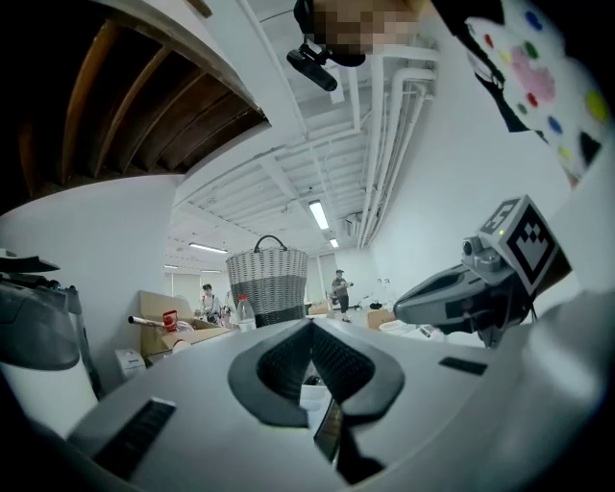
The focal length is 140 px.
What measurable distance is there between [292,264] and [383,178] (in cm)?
180.2

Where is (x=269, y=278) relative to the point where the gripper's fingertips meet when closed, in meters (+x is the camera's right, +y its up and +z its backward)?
(-0.166, -0.087, -0.492)

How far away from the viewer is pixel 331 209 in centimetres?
294.6

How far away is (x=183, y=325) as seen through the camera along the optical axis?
2.391 feet

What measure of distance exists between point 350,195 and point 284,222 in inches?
63.93

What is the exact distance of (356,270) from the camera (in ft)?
16.39

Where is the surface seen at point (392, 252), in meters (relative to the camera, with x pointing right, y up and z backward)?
(1.928, -0.149, -2.946)

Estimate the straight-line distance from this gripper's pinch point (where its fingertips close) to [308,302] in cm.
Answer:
559.3

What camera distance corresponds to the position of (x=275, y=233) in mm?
3947

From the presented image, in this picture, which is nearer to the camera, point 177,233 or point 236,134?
point 236,134

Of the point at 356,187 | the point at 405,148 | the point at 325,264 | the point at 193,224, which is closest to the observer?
the point at 405,148

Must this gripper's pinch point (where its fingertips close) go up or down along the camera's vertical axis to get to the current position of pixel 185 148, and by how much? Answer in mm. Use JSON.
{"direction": "up", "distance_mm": 998}

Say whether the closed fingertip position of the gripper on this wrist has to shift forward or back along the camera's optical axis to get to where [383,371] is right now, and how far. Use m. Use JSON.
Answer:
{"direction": "back", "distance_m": 0.068}

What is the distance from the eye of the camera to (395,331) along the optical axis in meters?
1.81

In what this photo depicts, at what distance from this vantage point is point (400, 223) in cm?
223.1

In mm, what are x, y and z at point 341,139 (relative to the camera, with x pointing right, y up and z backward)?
(422, 1269, -1475)

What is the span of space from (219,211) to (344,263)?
430.6 centimetres

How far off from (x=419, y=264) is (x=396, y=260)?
1.02 metres

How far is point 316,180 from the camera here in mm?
2193

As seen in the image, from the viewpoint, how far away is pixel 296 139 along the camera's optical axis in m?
1.21

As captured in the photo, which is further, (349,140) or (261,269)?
(349,140)

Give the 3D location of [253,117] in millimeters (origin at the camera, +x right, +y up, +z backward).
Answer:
(-498, 1204, -1044)

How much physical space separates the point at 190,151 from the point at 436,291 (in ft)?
6.09

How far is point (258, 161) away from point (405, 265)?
9.173ft

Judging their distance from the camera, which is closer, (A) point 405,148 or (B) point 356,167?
(A) point 405,148

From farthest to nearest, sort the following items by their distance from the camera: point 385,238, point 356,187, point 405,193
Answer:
point 385,238
point 356,187
point 405,193

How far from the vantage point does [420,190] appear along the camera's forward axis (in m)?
1.39
